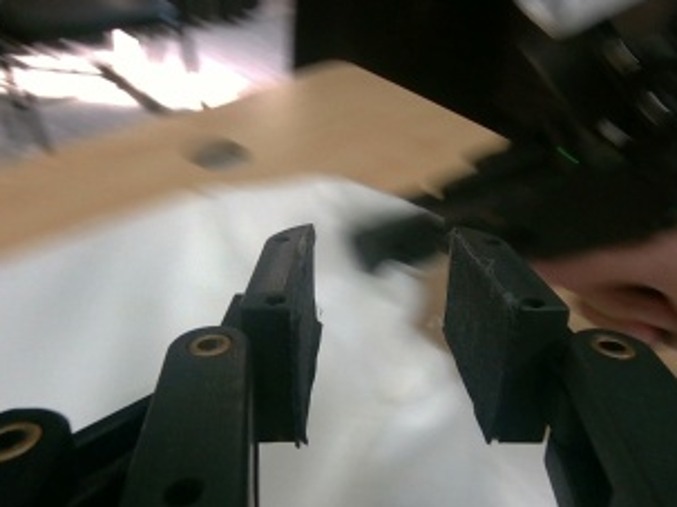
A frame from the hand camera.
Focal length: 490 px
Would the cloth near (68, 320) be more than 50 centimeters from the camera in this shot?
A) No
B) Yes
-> A
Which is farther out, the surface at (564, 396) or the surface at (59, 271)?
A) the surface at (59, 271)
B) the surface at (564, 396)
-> A
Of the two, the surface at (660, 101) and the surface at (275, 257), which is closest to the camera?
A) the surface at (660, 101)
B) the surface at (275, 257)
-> B
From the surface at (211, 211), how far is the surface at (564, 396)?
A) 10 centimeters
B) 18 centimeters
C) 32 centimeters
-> C
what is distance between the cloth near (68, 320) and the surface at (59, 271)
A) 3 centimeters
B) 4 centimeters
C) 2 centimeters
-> B
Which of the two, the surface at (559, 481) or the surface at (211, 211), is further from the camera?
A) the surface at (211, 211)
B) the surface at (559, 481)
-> A
